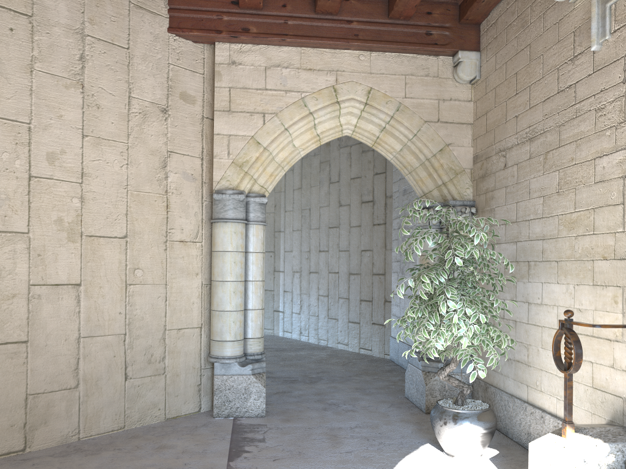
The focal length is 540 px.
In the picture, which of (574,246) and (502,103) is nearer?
(574,246)

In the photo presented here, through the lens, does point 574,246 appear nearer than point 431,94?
Yes

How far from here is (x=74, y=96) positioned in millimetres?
3567

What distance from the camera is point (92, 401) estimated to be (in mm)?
3656

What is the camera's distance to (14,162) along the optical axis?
10.8 feet

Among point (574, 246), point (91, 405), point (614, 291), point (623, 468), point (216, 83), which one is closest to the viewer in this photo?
point (623, 468)

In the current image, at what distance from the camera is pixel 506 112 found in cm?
392

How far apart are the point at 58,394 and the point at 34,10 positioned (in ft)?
7.97

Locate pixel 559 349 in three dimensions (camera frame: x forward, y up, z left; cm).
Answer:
(270, -45, -123)

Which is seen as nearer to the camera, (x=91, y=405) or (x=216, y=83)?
(x=91, y=405)

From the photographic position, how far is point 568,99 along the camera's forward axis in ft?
10.3

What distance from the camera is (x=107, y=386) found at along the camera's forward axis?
3.74 metres

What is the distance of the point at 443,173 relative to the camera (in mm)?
4463

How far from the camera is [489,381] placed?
4117 millimetres

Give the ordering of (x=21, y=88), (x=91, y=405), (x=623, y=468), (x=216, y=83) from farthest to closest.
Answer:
1. (x=216, y=83)
2. (x=91, y=405)
3. (x=21, y=88)
4. (x=623, y=468)

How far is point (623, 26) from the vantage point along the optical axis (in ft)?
8.84

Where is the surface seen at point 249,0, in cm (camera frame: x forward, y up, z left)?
(404, 193, 47)

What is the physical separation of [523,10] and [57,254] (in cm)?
351

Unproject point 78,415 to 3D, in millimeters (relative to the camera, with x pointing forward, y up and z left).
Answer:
(3587, -1033, 1553)

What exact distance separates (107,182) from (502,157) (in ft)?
9.27

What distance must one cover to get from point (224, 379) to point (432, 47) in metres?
3.10

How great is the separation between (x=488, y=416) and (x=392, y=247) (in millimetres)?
3860

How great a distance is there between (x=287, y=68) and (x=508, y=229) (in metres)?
2.12
